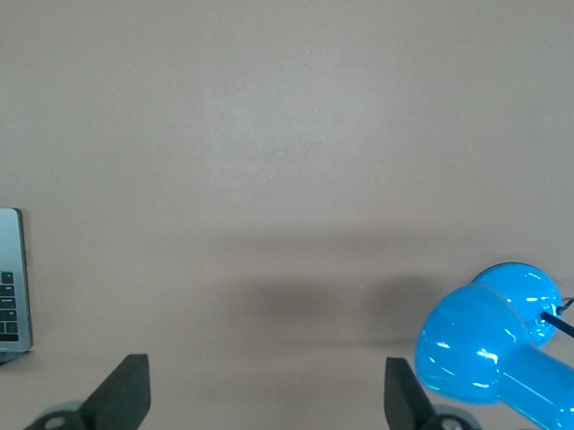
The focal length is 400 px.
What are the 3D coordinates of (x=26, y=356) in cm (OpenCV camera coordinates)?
(-38.6, 21.1, 59.9)

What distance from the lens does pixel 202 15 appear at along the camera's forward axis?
53.6 centimetres

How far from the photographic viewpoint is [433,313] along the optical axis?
360 millimetres

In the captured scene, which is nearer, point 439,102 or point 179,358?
point 439,102

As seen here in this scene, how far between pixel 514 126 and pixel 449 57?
129 millimetres

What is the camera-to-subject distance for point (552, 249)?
0.556m

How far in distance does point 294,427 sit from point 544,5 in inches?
27.00

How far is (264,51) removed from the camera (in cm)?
53.9

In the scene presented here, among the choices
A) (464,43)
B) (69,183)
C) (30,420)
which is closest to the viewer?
(464,43)

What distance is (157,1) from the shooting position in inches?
21.13

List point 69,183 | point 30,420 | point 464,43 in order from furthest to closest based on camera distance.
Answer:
1. point 30,420
2. point 69,183
3. point 464,43

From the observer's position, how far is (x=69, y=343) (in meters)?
0.595

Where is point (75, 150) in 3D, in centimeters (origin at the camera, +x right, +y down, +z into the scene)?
(-29.3, -9.0, 56.3)

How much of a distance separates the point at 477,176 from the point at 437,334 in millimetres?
287

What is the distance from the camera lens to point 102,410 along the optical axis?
0.375ft

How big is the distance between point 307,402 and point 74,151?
492mm

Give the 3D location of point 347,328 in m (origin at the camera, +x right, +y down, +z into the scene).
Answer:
(0.088, 0.165, 0.579)

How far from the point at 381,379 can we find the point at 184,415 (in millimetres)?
300

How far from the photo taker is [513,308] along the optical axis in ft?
1.186

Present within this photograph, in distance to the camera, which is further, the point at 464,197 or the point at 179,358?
the point at 179,358

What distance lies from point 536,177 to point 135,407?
58.1cm

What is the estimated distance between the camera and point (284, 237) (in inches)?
22.31

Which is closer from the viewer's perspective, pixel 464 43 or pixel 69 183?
pixel 464 43
